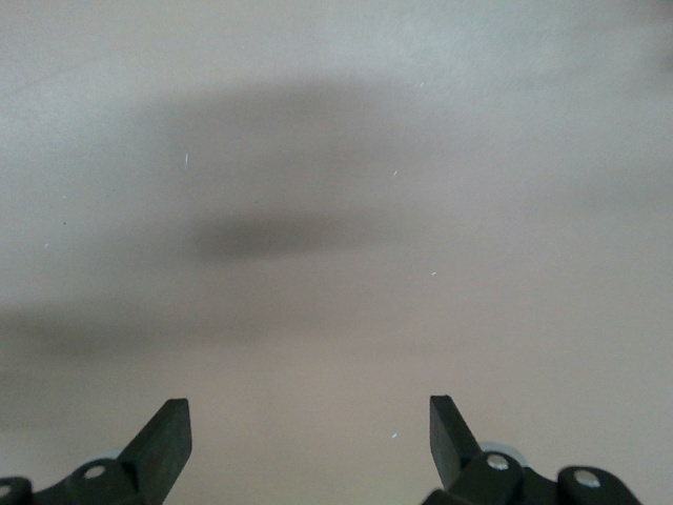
greater camera distance (the spot at (391, 443), the spot at (15, 168)): the spot at (391, 443)
viewer distance to the spot at (3, 188): 40.7 cm
sensor-to-spot at (266, 210) distance: 40.2 cm
depth of the spot at (337, 225): 40.3 cm
